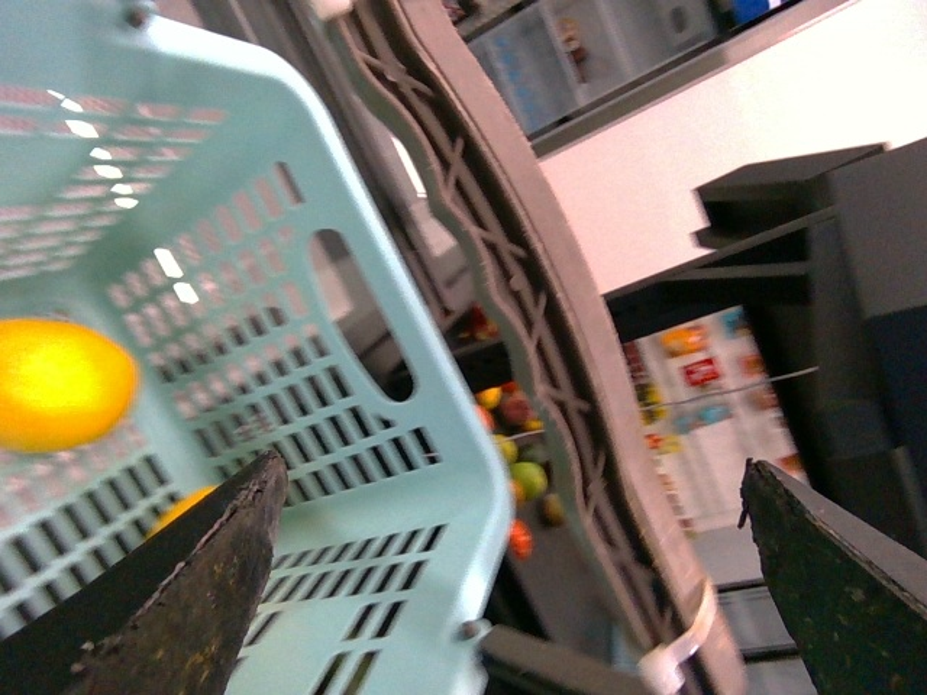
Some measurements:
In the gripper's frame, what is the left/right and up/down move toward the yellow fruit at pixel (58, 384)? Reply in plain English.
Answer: To line the gripper up with the yellow fruit at pixel (58, 384) in its own frame, it should move 8.1 inches left and 3.2 inches down.
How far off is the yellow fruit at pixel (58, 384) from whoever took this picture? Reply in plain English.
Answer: The camera is separated from the yellow fruit at pixel (58, 384) by 10.9 inches.
